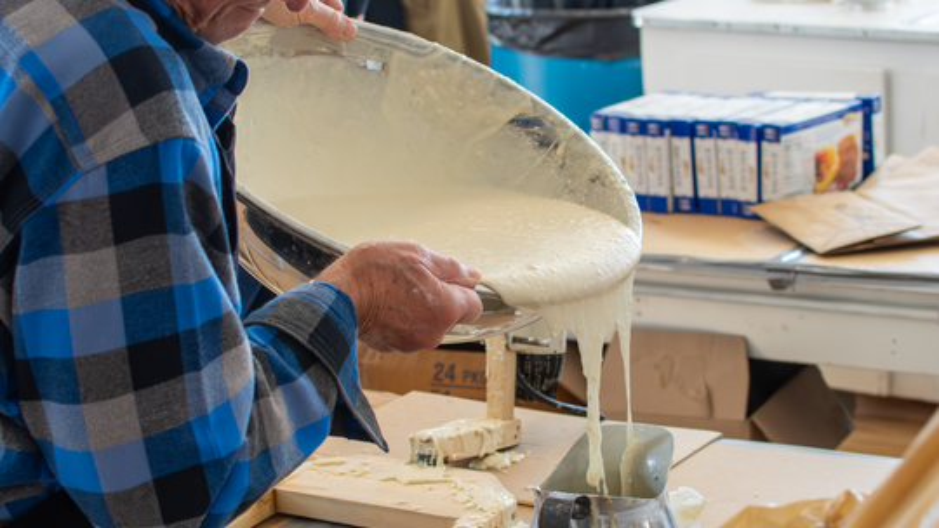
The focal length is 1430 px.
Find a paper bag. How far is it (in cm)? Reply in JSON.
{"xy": [833, 219], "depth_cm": 193.7}
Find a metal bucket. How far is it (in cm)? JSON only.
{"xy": [372, 75], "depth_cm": 142.4}
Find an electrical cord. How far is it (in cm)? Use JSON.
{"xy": [552, 400], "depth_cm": 165.1}
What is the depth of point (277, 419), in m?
1.074
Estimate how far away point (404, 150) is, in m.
1.435
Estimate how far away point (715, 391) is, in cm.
187.2
